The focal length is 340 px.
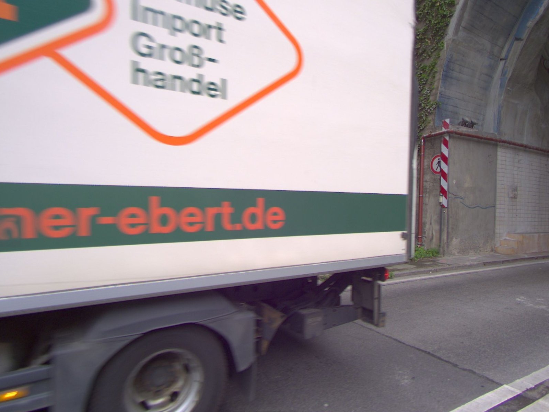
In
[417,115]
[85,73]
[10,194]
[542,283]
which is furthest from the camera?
[542,283]

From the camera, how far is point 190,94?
189cm

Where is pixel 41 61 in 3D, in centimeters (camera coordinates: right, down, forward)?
(-104, -62, 151)

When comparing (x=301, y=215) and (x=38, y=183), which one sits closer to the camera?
(x=38, y=183)

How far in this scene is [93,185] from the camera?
64.7 inches

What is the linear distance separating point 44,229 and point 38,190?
0.17m

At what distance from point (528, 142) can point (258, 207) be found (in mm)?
13666

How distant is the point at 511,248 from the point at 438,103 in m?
10.1

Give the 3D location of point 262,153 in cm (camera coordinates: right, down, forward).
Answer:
(-8, -32, 215)

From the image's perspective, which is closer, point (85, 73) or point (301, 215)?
point (85, 73)

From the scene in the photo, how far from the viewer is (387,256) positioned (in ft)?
9.06

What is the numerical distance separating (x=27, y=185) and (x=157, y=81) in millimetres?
779

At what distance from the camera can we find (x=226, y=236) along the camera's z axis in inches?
79.3

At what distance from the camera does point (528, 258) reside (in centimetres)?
1016

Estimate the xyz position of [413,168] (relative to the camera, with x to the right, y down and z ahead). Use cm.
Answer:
(118, -30, 287)

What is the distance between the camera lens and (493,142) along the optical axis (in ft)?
36.4

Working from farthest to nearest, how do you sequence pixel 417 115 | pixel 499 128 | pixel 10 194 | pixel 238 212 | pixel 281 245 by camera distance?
pixel 499 128 → pixel 417 115 → pixel 281 245 → pixel 238 212 → pixel 10 194

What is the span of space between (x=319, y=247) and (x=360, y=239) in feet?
1.35

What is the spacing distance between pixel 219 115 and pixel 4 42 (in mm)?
1005

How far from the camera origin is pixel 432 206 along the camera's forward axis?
301 cm

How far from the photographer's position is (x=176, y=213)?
187 cm

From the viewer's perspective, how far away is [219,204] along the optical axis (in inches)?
79.0

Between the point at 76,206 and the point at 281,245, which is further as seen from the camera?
the point at 281,245
